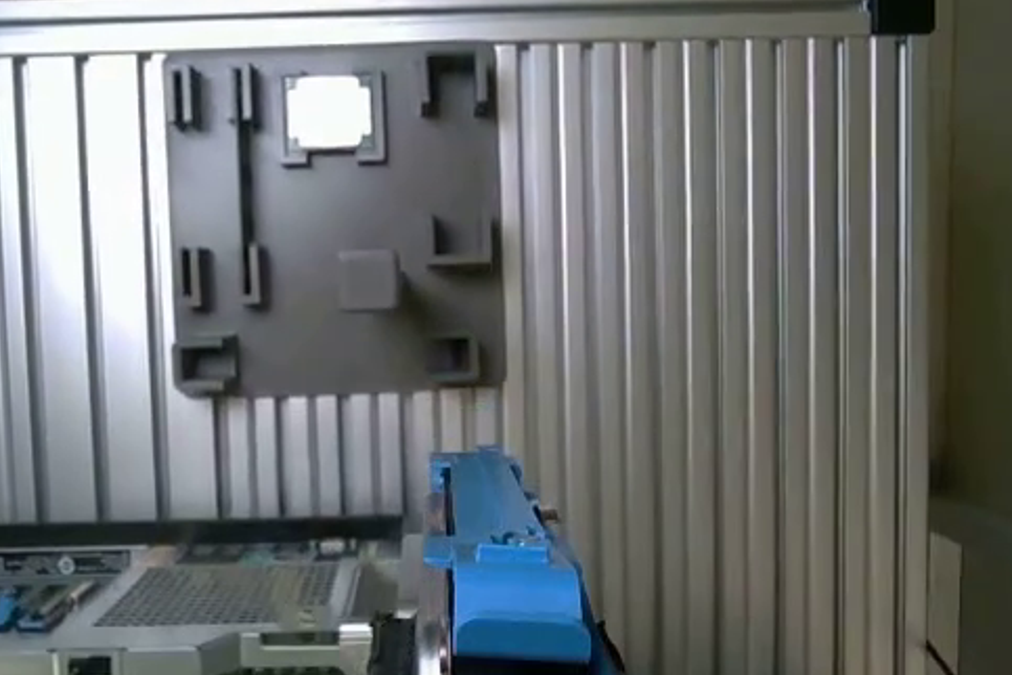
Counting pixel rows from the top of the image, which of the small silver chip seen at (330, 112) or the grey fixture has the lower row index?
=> the small silver chip
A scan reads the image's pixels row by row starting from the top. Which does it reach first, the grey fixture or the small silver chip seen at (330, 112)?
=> the small silver chip
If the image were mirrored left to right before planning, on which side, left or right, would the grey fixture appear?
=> right
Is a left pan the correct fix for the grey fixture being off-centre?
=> yes
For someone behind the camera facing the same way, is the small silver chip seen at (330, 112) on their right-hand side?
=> no
